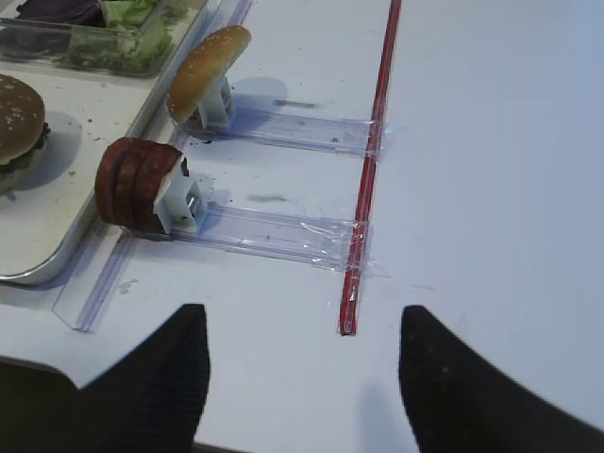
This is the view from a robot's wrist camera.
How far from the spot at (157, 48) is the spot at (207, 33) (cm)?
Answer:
Around 6.6 centimetres.
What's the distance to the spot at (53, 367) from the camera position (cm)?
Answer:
I'd estimate 28.7 centimetres.
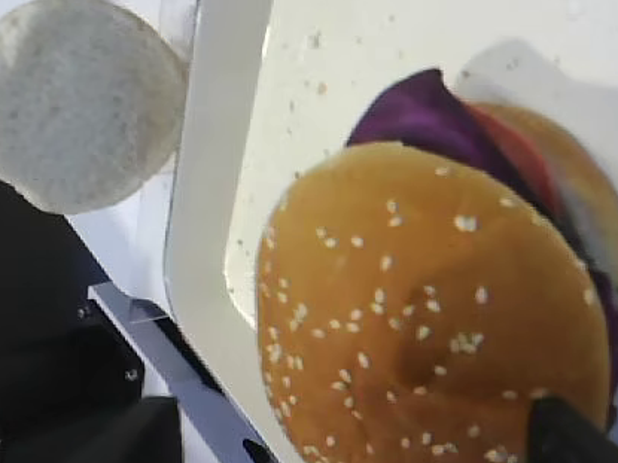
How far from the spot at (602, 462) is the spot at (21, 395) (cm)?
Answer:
Around 43.3 centimetres.
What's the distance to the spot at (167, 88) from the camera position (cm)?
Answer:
I'd estimate 30.5 centimetres.
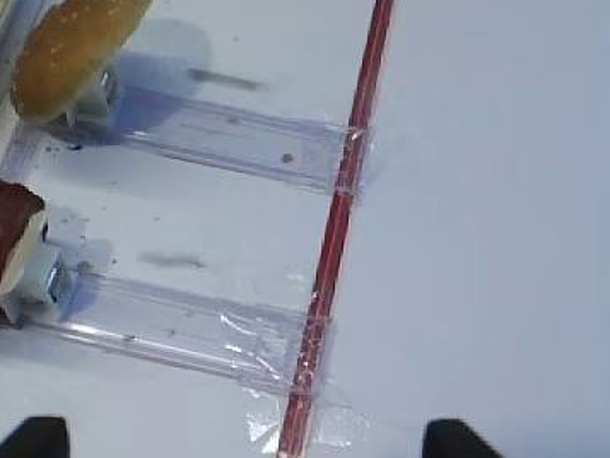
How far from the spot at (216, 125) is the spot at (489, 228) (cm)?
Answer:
Around 15.0 centimetres.
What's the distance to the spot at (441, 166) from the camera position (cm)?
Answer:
I'd estimate 44.3 centimetres.
